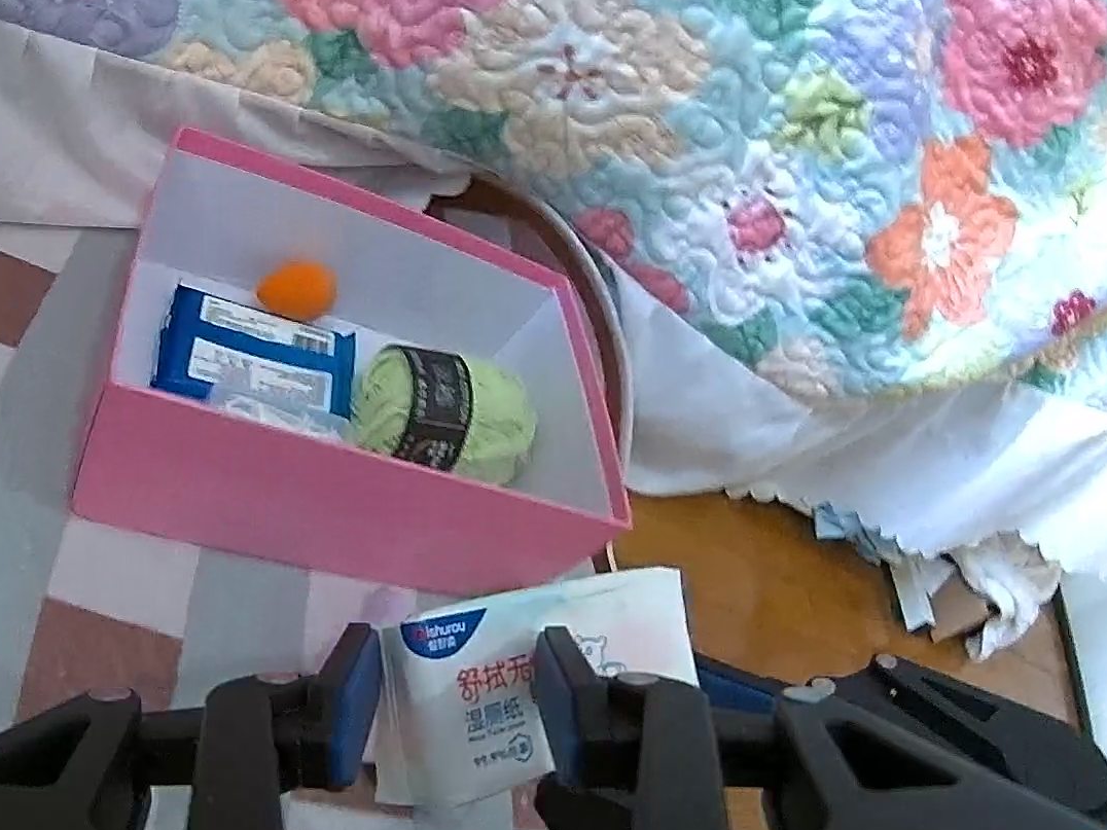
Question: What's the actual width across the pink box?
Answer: 0.304 m

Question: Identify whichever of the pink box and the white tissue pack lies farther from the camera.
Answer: the pink box

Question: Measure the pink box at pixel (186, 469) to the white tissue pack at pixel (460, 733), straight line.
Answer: 0.221 m

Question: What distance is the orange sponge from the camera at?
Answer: 0.461 m

